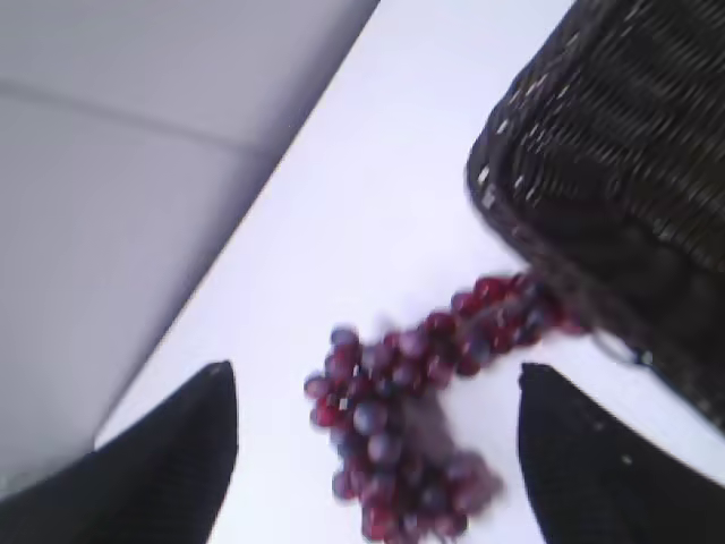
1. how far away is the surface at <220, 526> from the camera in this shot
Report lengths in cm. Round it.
42 cm
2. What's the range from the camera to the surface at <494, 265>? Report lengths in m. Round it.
0.33 m
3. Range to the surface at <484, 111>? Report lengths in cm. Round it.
34 cm
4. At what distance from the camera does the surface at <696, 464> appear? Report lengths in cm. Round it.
25 cm
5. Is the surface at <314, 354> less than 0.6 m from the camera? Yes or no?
yes
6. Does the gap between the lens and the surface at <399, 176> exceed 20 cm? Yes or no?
yes
